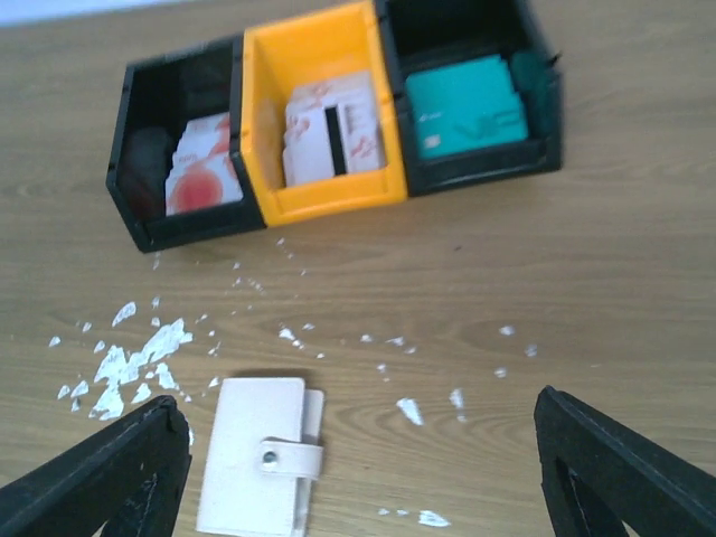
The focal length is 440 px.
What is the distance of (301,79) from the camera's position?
429 mm

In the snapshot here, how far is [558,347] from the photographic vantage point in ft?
1.014

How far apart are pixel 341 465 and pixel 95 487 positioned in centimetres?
26.6

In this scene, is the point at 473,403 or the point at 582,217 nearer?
the point at 473,403

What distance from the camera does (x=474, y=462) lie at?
0.957 ft

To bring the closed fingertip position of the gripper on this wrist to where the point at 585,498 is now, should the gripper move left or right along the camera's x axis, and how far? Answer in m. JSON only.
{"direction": "right", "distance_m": 0.042}

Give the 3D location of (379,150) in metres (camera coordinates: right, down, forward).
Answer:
(0.018, -0.106, 0.386)

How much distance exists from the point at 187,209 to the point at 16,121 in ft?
1.093

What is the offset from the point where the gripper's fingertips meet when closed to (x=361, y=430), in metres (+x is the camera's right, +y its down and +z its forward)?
(0.001, 0.082, 0.220)

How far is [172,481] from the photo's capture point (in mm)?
91

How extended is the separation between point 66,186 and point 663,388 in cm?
58.6

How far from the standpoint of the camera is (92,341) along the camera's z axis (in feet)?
1.291

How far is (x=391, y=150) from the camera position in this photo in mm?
333

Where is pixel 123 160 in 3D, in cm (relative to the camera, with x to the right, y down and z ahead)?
(-20.2, -9.4, 37.2)

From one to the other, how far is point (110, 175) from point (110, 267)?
10.4 cm

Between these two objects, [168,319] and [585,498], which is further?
[168,319]

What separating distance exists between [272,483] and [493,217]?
261mm

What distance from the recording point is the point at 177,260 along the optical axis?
40.8cm

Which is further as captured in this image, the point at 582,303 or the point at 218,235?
the point at 218,235

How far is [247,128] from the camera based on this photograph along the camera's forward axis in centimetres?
34.7

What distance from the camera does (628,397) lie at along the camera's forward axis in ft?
0.943

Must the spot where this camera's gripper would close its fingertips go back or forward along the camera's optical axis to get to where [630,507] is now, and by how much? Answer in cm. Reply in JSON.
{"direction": "back", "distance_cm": 3.0}

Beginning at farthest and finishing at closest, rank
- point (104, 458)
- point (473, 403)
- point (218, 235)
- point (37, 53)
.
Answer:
point (37, 53) → point (218, 235) → point (473, 403) → point (104, 458)

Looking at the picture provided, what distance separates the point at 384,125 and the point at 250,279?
0.566 feet

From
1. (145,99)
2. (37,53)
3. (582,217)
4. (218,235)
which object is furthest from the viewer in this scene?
(37,53)

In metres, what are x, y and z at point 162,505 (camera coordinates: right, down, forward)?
(-0.039, 0.047, 0.086)

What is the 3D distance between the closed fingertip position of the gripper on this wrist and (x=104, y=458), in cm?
4.9
